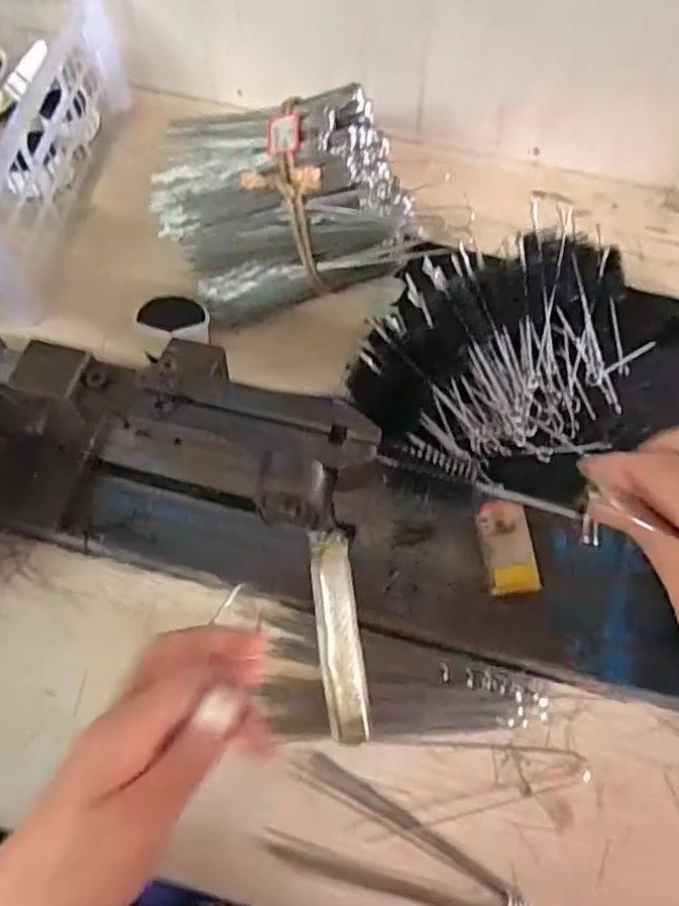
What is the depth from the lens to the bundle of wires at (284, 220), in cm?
50.5
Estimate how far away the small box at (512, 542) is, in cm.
39.0
